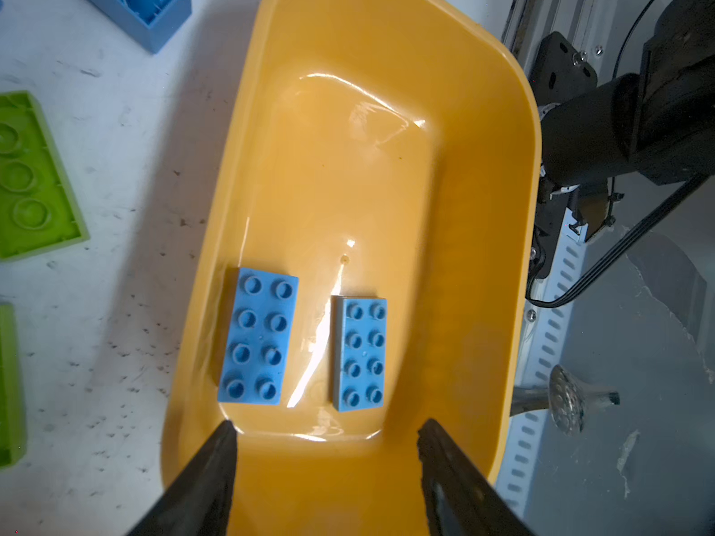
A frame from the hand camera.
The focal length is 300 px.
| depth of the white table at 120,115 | 5.6 inches. |
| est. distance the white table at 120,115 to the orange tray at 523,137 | 8.7 inches. |
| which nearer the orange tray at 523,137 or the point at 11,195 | The point at 11,195. |
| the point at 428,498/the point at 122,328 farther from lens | The point at 122,328. |
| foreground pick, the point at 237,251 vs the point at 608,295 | The point at 237,251. |
